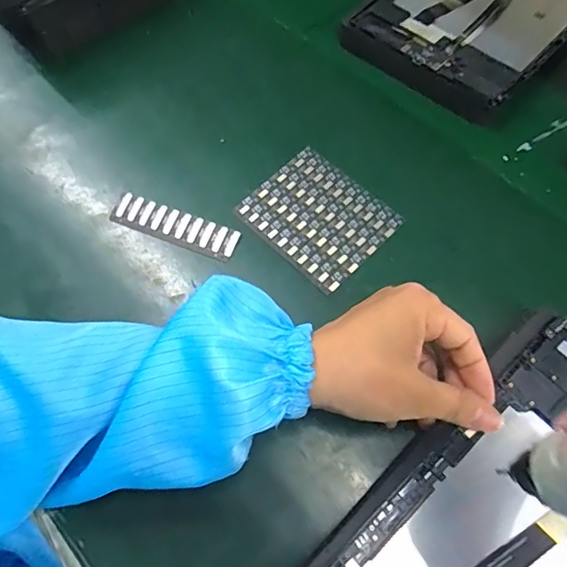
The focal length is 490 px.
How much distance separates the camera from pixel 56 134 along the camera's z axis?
1.324 feet

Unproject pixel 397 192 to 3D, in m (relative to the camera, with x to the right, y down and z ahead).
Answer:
(0.087, -0.069, 0.369)

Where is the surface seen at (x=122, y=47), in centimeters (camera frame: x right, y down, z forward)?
(-14.7, -21.6, 44.5)

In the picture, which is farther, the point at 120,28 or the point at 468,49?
the point at 120,28

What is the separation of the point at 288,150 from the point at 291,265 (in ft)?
0.325

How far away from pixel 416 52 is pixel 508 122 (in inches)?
3.75

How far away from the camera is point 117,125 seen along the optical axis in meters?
0.408

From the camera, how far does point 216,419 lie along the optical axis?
0.226 metres

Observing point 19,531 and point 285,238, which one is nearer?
point 285,238

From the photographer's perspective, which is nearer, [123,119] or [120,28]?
[123,119]

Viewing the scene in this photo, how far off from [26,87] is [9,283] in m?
0.190

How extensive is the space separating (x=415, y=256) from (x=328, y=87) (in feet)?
0.554

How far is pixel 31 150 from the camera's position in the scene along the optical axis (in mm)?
398

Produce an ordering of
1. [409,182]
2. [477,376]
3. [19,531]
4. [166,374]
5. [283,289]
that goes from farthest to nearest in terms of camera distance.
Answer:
[19,531]
[409,182]
[283,289]
[477,376]
[166,374]

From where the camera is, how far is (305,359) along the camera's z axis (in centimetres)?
24.1

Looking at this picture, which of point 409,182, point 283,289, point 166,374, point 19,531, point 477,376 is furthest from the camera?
point 19,531

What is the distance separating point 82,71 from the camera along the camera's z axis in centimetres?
43.8

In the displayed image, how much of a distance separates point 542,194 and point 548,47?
5.24 inches

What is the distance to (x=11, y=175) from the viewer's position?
1.272 feet

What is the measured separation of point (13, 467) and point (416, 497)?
209 millimetres

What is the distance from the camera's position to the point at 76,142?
15.70 inches

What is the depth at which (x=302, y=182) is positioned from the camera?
372 millimetres

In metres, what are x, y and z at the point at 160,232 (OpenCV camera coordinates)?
(-0.090, -0.038, 0.358)
